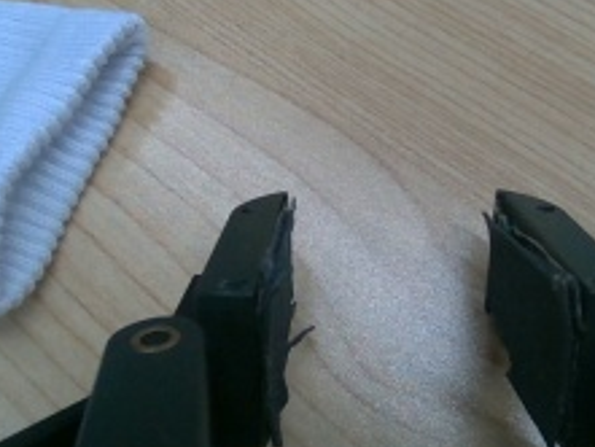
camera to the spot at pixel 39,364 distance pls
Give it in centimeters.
11.7 cm.
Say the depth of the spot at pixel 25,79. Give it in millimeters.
128 mm.
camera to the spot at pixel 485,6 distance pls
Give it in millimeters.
136 mm.
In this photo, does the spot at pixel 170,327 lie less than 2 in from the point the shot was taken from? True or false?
False.
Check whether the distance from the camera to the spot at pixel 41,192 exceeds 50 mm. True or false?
True.
